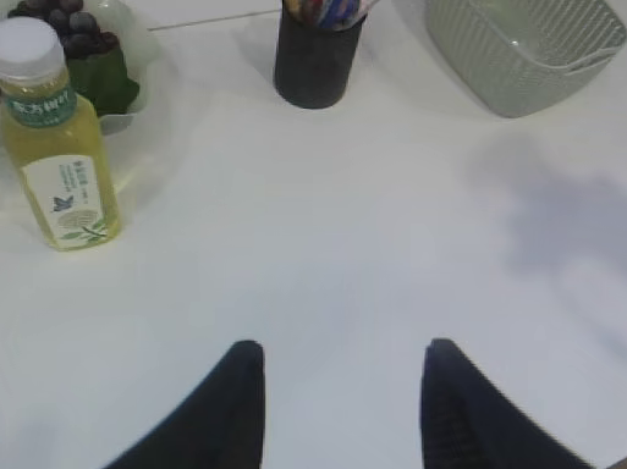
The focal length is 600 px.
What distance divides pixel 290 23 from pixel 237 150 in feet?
0.424

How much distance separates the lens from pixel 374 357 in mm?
502

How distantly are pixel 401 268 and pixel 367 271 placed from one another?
3.3cm

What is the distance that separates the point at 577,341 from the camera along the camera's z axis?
535 millimetres

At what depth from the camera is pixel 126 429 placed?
0.449m

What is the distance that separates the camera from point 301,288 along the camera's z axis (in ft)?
1.721

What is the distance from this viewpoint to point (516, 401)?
0.500m

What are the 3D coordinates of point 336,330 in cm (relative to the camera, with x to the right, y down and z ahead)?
(2.0, 8.1, 50.9)

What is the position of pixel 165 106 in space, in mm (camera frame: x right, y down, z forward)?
(-147, -127, 603)

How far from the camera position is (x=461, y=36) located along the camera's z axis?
0.644 metres

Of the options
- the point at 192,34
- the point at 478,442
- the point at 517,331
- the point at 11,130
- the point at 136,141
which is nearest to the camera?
the point at 478,442

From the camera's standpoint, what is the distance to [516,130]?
0.653 meters

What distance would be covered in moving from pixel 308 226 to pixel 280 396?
15.8 centimetres

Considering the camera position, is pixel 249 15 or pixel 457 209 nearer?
pixel 457 209

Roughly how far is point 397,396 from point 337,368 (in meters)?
0.053

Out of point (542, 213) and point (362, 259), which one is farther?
point (542, 213)

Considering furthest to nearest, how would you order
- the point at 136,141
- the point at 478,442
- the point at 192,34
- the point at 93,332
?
the point at 192,34
the point at 136,141
the point at 93,332
the point at 478,442

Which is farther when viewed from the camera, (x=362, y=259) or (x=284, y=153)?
(x=284, y=153)

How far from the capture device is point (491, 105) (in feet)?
2.144

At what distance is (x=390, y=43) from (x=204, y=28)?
211mm

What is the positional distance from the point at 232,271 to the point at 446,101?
1.028 feet

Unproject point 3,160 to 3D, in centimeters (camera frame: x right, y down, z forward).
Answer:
(-27.6, -6.6, 54.9)

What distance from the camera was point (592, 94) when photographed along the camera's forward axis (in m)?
0.699
